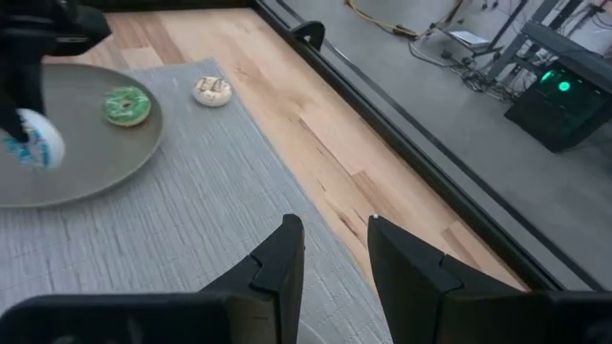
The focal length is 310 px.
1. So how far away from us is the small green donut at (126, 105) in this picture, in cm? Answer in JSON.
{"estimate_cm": 34.1}
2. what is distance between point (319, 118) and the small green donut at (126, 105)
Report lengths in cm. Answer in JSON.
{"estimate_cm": 24.5}
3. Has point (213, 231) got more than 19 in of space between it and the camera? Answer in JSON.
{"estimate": false}
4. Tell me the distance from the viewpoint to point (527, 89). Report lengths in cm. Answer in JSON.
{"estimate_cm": 233.7}
